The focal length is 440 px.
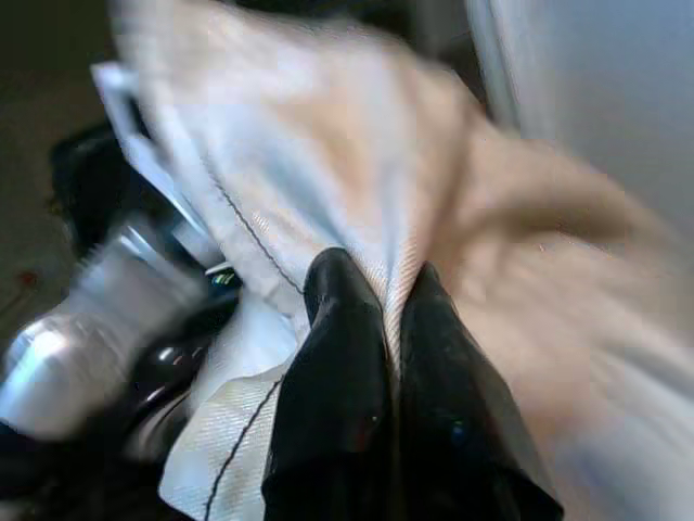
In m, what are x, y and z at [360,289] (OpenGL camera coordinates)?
(0.003, -0.006, -0.078)

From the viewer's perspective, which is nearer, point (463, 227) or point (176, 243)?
point (463, 227)

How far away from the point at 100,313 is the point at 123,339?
19 mm

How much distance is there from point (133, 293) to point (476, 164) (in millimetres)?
199

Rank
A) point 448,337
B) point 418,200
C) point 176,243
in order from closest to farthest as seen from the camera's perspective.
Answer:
point 448,337 → point 418,200 → point 176,243

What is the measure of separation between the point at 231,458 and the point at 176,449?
0.013 m

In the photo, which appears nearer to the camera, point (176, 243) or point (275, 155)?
point (275, 155)

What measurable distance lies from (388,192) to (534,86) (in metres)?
0.388

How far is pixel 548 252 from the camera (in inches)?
4.76

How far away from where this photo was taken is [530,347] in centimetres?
9.5

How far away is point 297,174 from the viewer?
0.115 meters

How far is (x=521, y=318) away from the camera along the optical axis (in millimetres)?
101

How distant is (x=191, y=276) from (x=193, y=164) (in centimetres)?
13.3

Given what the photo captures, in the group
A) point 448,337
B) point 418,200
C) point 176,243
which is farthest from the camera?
point 176,243

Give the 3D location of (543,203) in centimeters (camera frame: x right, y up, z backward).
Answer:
(5.7, 1.5, -12.6)

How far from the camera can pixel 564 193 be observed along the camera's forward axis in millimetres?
131

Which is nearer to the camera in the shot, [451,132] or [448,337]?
[448,337]

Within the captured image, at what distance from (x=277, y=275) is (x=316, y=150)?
35 millimetres

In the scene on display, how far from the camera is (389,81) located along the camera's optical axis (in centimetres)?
12.9

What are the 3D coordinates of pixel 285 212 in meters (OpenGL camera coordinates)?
(-0.016, 0.011, -0.115)

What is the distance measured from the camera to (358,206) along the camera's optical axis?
0.328ft

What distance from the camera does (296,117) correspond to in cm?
12.5

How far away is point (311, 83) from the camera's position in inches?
5.24
